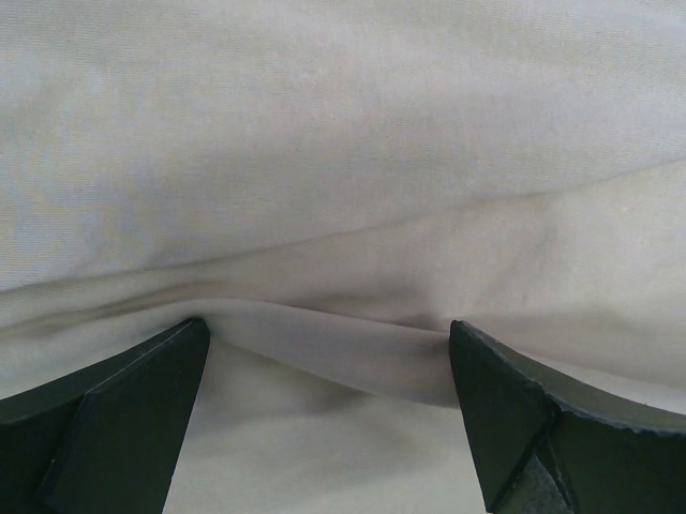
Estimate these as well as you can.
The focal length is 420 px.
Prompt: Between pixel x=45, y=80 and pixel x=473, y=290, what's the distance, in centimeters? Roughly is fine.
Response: Around 16 cm.

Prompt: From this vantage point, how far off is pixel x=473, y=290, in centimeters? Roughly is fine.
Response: Around 16 cm.

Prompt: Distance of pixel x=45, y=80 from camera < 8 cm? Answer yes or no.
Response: no

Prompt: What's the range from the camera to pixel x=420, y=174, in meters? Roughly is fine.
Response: Depth: 0.15 m.

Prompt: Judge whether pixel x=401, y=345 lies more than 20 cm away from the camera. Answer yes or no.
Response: no

